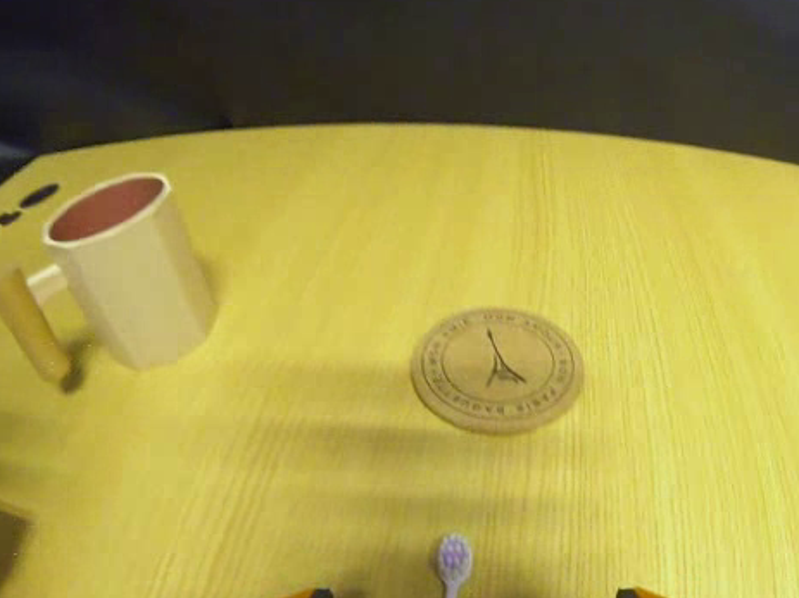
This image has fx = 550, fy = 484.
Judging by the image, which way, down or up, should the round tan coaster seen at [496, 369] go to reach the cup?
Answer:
Up
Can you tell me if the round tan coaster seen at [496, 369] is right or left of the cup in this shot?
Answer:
Right
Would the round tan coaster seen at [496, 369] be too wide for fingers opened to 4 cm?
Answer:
Yep
